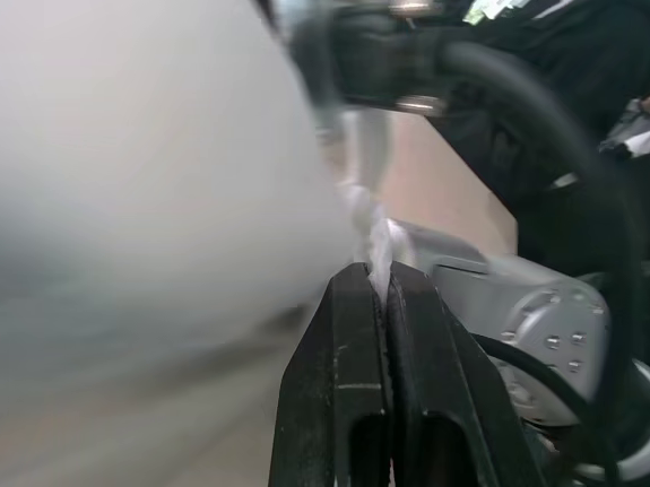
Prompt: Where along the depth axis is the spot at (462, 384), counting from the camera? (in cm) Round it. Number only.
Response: 6

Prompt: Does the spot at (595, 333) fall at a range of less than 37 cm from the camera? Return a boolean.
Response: true

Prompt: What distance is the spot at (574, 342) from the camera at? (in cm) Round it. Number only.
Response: 17

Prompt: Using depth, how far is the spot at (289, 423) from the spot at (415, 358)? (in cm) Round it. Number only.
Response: 2

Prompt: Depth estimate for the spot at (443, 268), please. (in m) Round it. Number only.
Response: 0.17

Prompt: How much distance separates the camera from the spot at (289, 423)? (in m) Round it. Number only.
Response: 0.06

